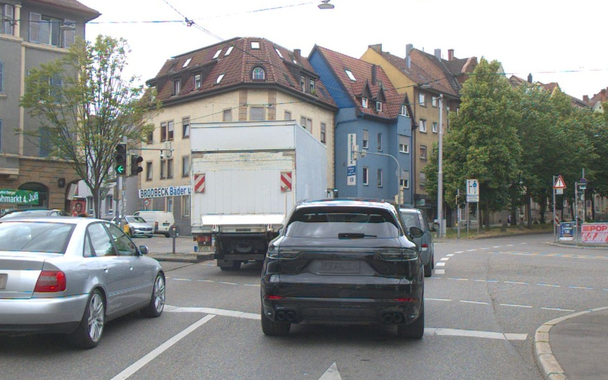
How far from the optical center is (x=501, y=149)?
182 ft

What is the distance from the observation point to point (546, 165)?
6269 cm

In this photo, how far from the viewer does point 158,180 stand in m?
69.1

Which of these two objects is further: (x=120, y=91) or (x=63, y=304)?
(x=120, y=91)

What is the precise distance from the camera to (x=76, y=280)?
768 centimetres

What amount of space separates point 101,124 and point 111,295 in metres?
34.8

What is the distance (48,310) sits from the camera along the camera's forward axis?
7368 millimetres

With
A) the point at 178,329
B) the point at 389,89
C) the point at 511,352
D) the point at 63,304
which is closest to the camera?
the point at 63,304

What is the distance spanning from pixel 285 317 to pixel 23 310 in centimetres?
281

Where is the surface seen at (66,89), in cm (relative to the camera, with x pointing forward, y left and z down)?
(4252, 1312, -530)

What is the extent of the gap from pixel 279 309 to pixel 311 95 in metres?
58.6

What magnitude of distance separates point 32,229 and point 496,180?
50808 millimetres

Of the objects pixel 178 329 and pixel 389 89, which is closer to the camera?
pixel 178 329

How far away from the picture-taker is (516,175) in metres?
56.0

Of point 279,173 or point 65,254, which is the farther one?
point 279,173

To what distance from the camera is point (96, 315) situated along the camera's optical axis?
8.30 metres

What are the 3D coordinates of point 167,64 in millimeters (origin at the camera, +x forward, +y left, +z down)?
(73867, 13132, -11526)

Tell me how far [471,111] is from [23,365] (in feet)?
172

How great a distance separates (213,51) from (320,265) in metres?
61.8

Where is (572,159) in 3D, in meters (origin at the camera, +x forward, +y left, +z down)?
(61.13, -21.53, -2.31)

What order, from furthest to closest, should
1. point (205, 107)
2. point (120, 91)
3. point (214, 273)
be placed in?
point (205, 107)
point (120, 91)
point (214, 273)

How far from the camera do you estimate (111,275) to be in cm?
868

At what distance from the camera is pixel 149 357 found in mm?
7689
